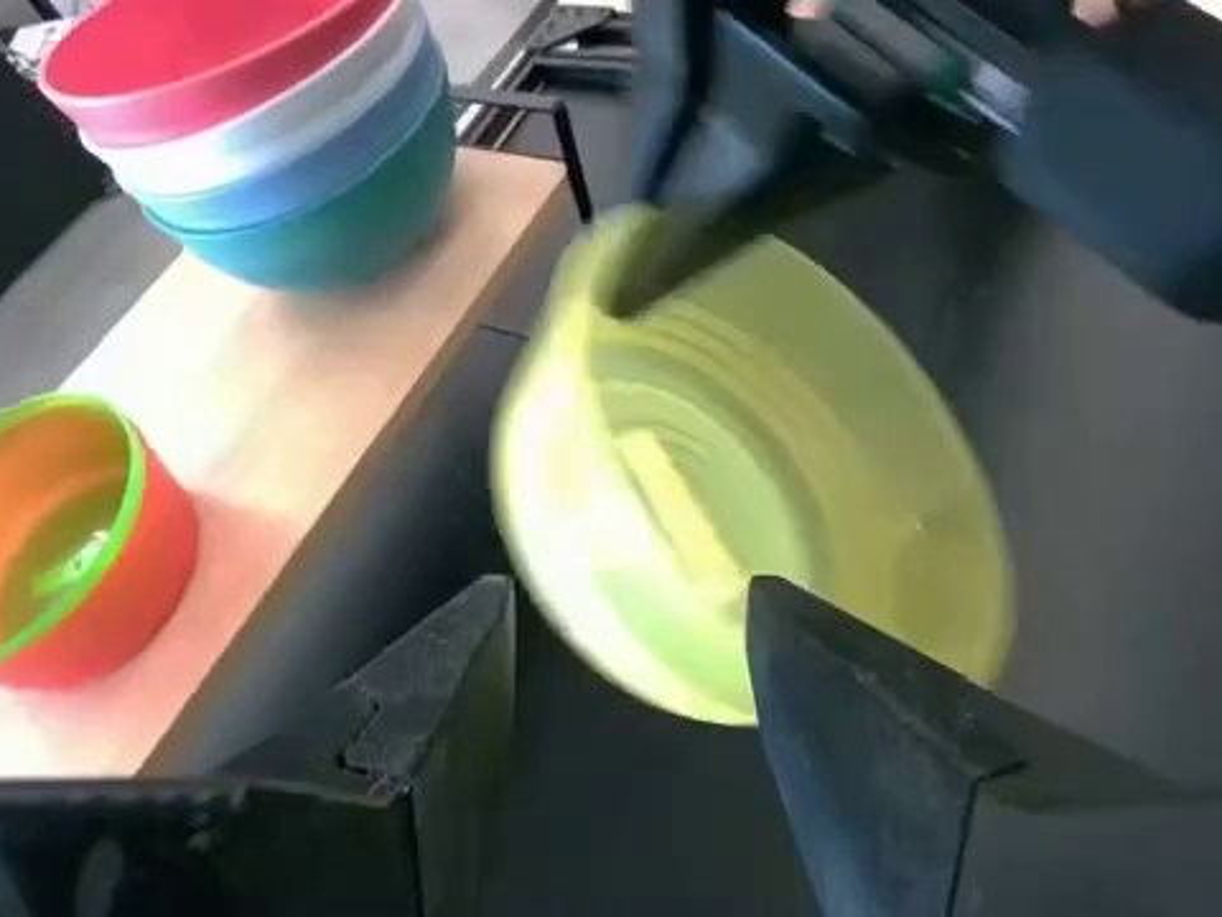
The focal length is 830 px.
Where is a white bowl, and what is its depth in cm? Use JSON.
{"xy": [240, 149], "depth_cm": 29.8}
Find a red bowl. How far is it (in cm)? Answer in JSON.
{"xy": [184, 39], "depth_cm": 37.8}
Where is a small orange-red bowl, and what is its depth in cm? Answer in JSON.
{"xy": [26, 571], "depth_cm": 33.8}
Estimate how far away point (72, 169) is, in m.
2.419
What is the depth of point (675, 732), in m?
0.391
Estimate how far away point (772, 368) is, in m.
0.215
